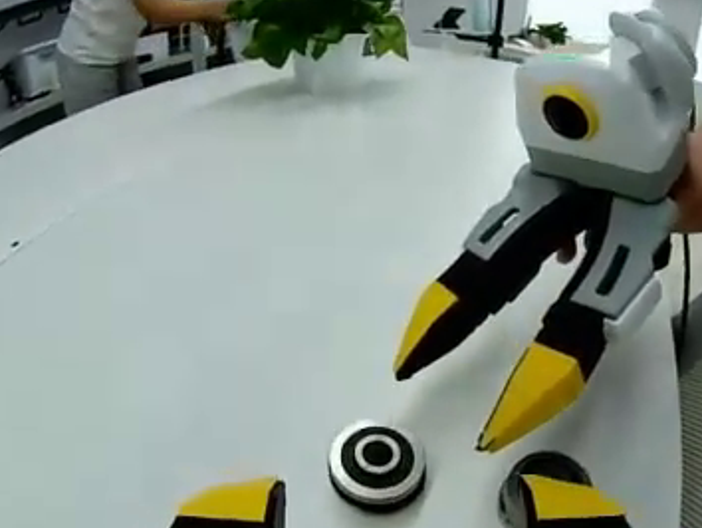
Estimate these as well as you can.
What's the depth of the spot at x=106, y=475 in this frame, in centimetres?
It's about 16.7 cm away.
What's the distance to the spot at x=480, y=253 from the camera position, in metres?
The depth is 0.197 m.
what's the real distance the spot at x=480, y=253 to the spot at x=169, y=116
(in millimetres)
Close to 709 mm.
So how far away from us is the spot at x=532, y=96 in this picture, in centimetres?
Depth: 16.0 cm.
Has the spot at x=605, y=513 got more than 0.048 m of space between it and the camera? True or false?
true
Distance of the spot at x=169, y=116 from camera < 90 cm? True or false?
true
